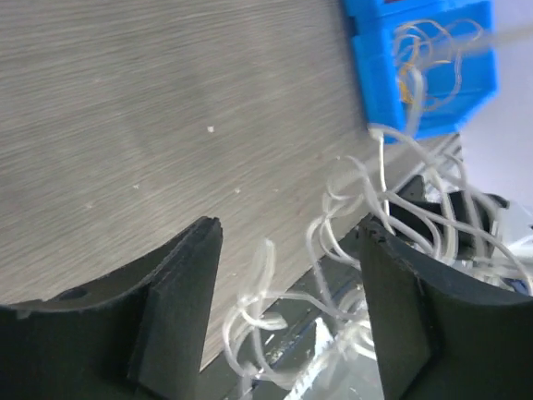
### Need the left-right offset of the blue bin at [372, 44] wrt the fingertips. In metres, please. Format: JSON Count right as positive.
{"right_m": 0.097}

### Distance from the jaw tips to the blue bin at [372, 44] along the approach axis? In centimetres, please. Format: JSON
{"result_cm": 31.8}

